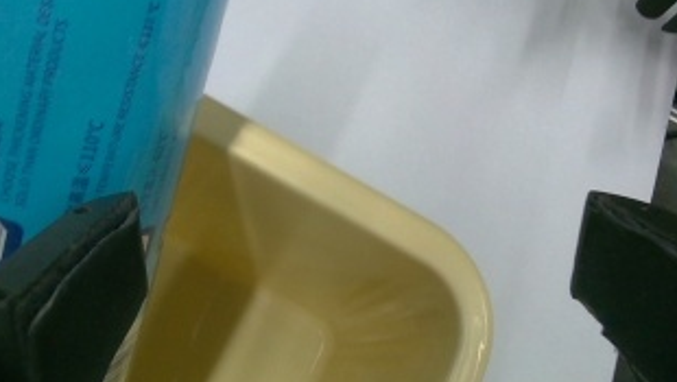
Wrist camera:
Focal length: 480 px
- point x=531, y=372 vs point x=464, y=376 closest: point x=464, y=376
